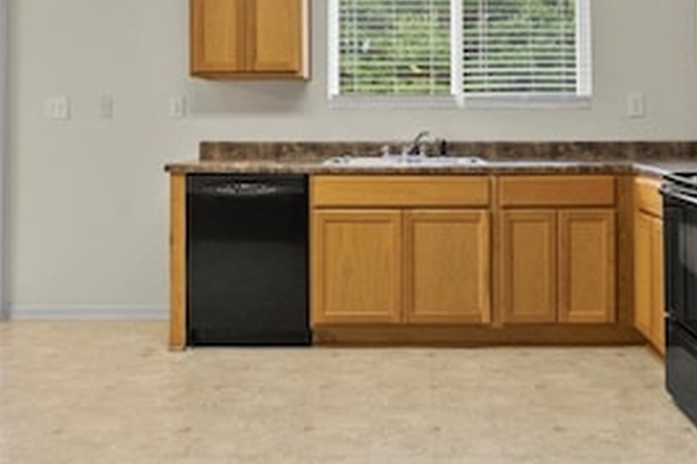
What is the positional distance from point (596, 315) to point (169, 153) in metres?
2.51

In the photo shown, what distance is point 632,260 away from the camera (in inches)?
181

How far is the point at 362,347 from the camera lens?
4841 millimetres

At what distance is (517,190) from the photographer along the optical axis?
4.63 m

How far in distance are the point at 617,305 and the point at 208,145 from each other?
239 cm

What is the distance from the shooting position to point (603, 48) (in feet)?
17.1

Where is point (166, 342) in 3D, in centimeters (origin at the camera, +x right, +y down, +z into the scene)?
(-92, 54, 503)

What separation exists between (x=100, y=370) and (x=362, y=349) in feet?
4.03

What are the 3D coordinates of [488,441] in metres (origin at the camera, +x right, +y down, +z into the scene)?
(0.49, 0.72, 3.40)

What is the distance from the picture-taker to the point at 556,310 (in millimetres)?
4668

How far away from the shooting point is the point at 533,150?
17.3 ft

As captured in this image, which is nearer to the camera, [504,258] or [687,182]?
[687,182]

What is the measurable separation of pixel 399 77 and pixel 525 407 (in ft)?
7.32

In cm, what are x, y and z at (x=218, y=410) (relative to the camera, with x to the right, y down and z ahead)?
(-50, 68, 386)

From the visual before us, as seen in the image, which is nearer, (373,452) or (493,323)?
(373,452)

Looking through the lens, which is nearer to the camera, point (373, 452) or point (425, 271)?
point (373, 452)

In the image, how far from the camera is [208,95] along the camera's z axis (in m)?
5.38

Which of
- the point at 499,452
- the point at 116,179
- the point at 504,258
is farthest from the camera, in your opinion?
the point at 116,179

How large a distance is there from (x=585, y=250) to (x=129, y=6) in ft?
9.40

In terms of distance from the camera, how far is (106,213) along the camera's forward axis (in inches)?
216

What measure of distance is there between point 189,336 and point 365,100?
1588 mm

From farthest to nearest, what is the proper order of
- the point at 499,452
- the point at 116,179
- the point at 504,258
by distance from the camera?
the point at 116,179, the point at 504,258, the point at 499,452

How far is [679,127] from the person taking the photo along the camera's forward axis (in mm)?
5223
